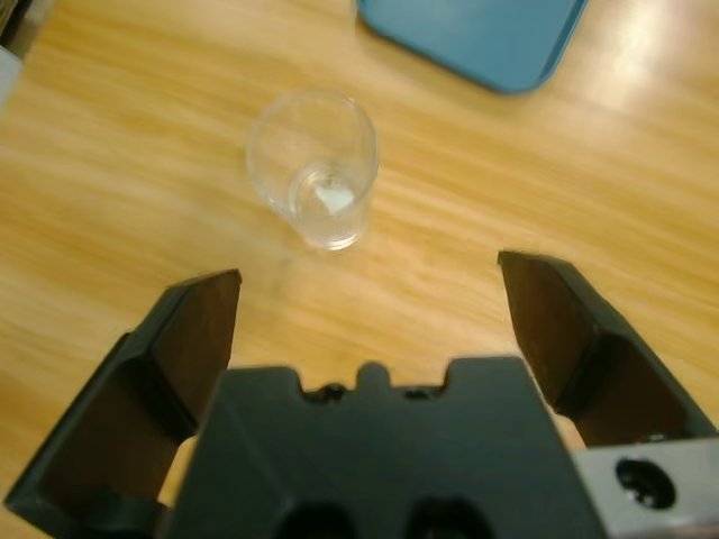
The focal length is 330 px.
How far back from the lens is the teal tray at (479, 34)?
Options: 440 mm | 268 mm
268 mm

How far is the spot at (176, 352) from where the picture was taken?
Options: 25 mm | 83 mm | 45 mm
83 mm

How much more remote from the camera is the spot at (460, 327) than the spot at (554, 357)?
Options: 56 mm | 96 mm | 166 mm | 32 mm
166 mm

